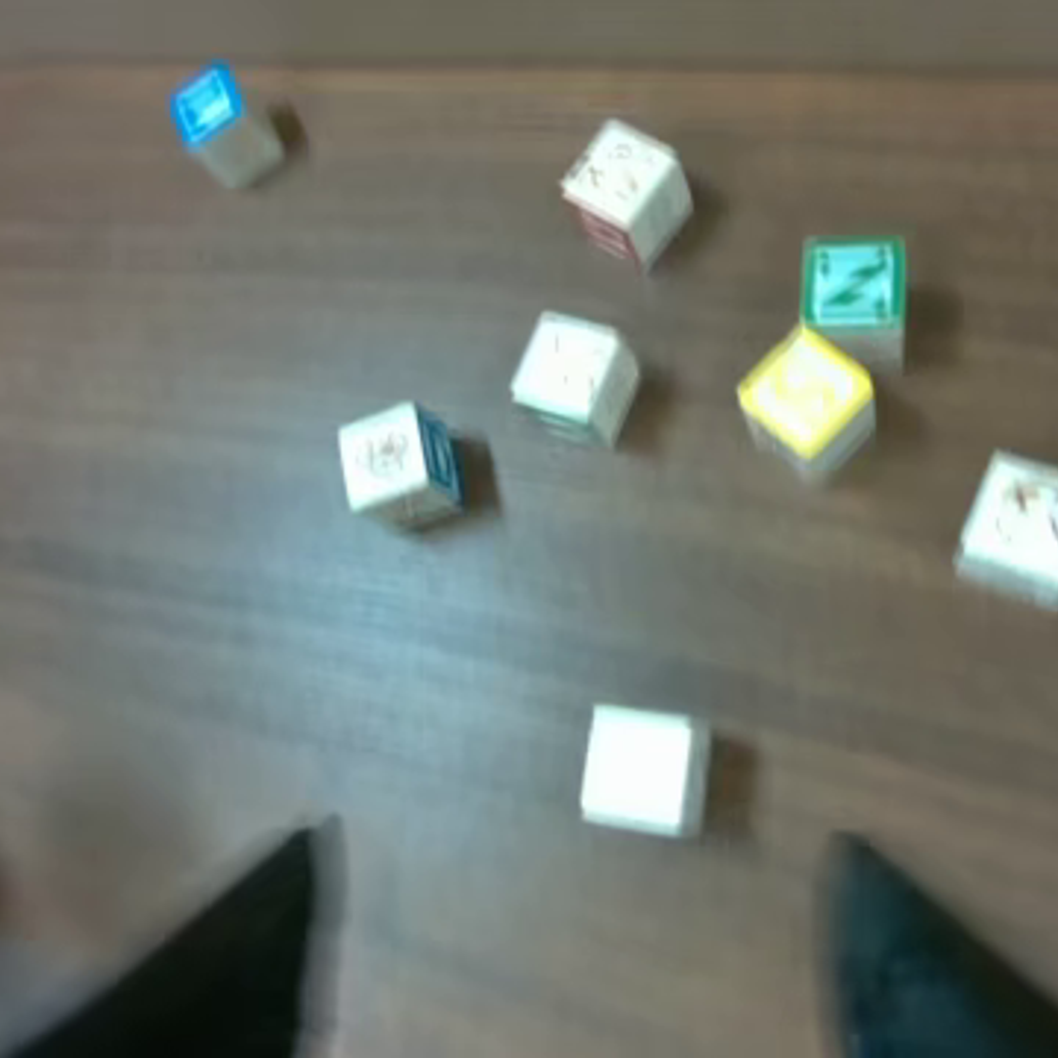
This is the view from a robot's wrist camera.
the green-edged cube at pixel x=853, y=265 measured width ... 2.9 centimeters
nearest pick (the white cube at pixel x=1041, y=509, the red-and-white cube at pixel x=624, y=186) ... the white cube
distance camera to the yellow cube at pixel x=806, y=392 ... 28.4 centimeters
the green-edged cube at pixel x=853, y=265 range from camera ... 29.1 centimeters
